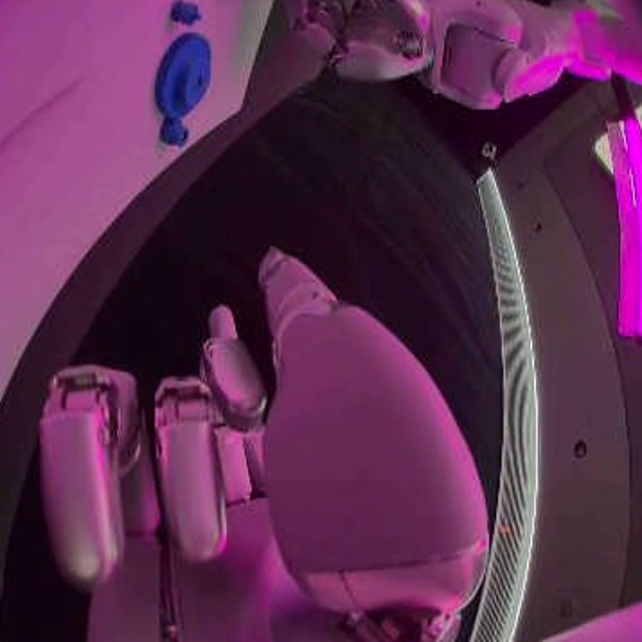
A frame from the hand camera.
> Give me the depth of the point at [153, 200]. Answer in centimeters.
Around 22.6 centimeters.
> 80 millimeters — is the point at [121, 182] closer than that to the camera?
No.
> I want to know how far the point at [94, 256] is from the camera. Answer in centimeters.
Around 15.8 centimeters.
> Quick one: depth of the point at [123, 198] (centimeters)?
Around 15.7 centimeters.
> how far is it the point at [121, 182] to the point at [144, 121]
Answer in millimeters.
Around 44 millimeters.
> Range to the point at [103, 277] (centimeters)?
Around 18.5 centimeters.
